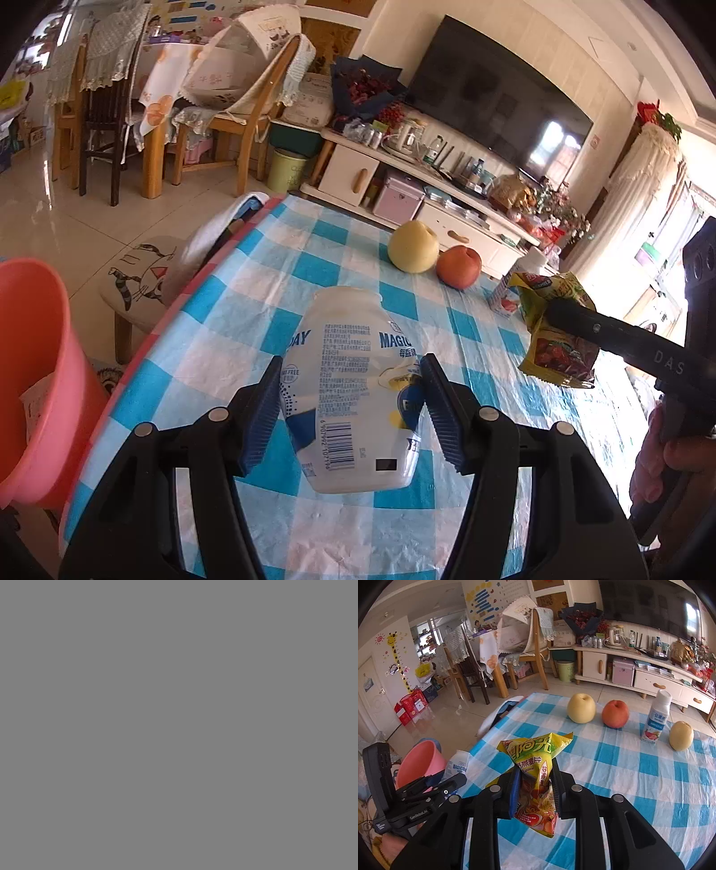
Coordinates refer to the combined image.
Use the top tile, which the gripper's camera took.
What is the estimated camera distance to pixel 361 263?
397 mm

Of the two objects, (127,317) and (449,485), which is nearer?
(449,485)

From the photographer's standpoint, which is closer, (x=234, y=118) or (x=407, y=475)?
(x=407, y=475)

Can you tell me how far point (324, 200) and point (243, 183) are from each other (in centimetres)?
48.8

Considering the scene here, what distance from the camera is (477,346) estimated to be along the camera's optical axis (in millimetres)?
355

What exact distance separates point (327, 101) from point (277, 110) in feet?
0.963

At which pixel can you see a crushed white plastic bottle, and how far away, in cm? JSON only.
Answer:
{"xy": [354, 358], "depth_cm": 10.7}

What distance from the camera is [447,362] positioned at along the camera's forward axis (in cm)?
30.7

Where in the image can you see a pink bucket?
[32,380]

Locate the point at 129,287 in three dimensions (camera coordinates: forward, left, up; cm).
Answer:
(40.3, 43.9, 0.7)

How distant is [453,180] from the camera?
1410 millimetres

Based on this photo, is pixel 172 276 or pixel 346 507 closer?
pixel 346 507

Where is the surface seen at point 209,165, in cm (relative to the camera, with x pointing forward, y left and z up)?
(146.3, 93.5, 81.2)

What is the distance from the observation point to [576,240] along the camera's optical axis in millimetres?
1520

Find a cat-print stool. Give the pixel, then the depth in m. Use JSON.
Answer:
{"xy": [139, 276], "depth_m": 0.431}

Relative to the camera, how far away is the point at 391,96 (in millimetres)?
1178

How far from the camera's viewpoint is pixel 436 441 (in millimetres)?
218

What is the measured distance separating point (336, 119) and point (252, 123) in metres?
0.472

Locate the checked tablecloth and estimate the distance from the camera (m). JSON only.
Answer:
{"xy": [251, 321], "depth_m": 0.244}

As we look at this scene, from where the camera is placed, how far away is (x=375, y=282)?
37.3 centimetres

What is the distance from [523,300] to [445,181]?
1427 millimetres
